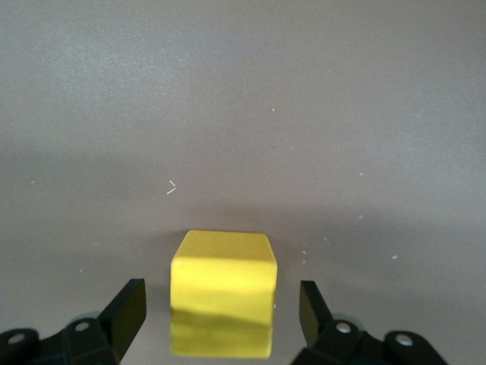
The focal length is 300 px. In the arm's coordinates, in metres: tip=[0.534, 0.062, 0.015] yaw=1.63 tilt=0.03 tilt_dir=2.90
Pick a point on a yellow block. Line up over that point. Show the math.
Yellow block: pixel (222, 299)
Going straight down, the gripper lands at: (225, 290)
Error right in the image ≈ -0.001 m
Error up in the image ≈ 0.007 m, after correcting for the viewing angle (in raw pixels, the point is below the landing spot)
Image right, in the arm's axes = (cos(yaw), sin(yaw)) = (cos(1.63), sin(1.63)) = (-0.059, 0.998)
Image up, in the arm's axes = (-sin(yaw), cos(yaw)) = (-0.998, -0.059)
Move = error right × image right + error up × image up = -0.001 × (-0.059, 0.998) + 0.007 × (-0.998, -0.059) = (-0.007, -0.001) m
Target = tip + move = (0.534, 0.062) + (-0.007, -0.001) = (0.527, 0.061) m
Distance to move = √((-0.007)² + (-0.001)²) = 0.007 m
Lined up already (within 0.02 m)? 0.007 < 0.02, so yes
